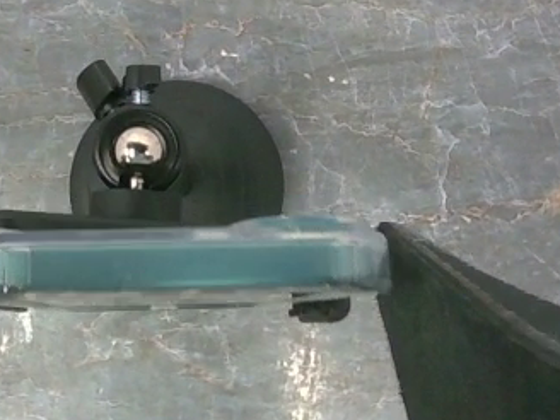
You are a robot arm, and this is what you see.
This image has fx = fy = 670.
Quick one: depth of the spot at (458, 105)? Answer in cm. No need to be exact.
37 cm from the camera.
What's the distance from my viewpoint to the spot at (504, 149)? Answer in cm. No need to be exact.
About 37 cm from the camera.
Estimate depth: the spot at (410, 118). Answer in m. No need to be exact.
Close to 0.37 m.
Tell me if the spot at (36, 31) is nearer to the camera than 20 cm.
no
